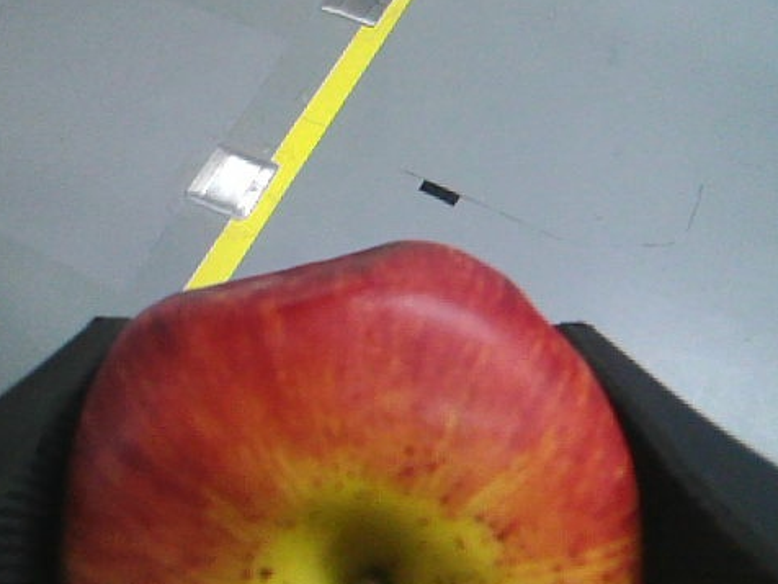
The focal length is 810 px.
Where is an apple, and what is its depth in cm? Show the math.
Location: (368, 422)
Opposite edges: (80, 418), (615, 418)
Apparent size = 615 - 80 = 535 px
Actual size ≈ 6.2 cm
Distance = focal length * actual size / apparent size = 810 * 6.2 / 535 = 9.4 cm
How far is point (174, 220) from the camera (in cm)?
130.8
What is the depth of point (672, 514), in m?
0.085
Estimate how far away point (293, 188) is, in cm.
131.3
